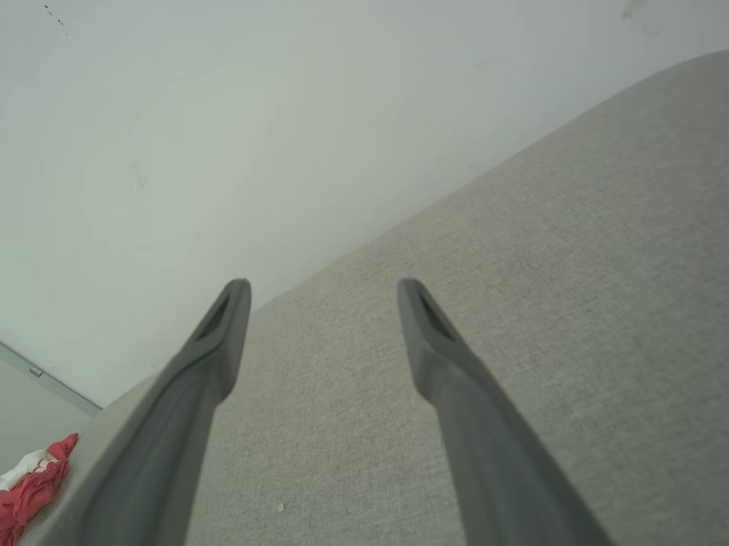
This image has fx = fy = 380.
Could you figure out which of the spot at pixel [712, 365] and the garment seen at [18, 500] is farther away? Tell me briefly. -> I think the garment seen at [18, 500].
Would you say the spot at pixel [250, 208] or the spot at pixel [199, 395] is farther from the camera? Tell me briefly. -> The spot at pixel [250, 208], it's more distant.
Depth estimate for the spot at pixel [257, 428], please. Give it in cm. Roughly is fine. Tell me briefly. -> Maybe 32 centimetres.
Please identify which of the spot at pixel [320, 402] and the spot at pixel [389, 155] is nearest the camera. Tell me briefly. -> Closer: the spot at pixel [320, 402]
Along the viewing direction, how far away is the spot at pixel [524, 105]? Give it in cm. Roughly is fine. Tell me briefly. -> Its depth is about 58 centimetres.
